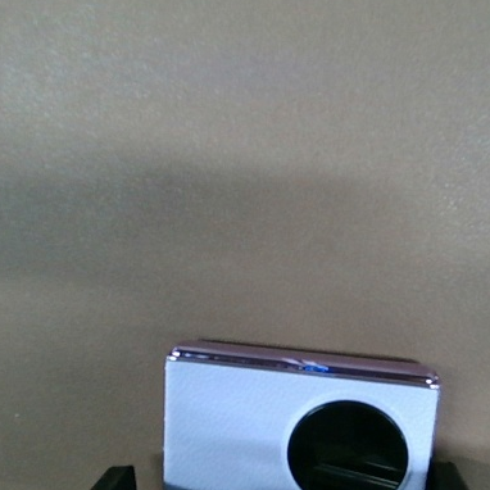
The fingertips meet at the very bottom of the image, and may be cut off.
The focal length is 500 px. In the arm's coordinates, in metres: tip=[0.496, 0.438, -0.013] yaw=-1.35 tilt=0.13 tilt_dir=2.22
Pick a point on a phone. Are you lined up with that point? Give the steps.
Phone: at (296, 448)
Spot straight below the gripper: (283, 473)
Gap right in the image ≈ 0.010 m
Gap up in the image ≈ 0.024 m
Image right, in the arm's axes = (cos(yaw), sin(yaw)) = (cos(-1.35), sin(-1.35)) = (0.219, -0.976)
Image up, in the arm's axes = (-sin(yaw), cos(yaw)) = (0.976, 0.219)
Move = gap right × image right + gap up × image up = 0.010 × (0.219, -0.976) + 0.024 × (0.976, 0.219) = (0.026, -0.005) m
Goal = tip + move = (0.496, 0.438) + (0.026, -0.005) = (0.522, 0.433) m
Length of the move = √(0.026² + (-0.005)²) = 0.026 m
Lined up (within 0.02 m)? 0.026 ≥ 0.02, so no
